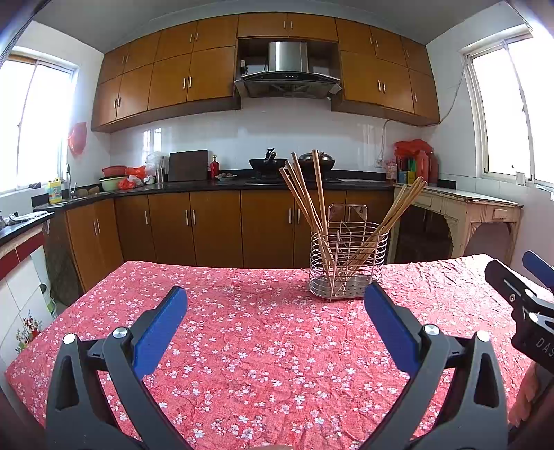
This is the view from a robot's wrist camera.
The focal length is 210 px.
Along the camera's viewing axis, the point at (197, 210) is 147 centimetres out.
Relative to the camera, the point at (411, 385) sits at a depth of 4 centimetres.
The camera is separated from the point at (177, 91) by 141 centimetres.
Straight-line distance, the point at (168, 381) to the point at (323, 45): 229 centimetres.
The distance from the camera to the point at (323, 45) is 142 centimetres.
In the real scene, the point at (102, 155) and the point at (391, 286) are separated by 273 centimetres, point to point.
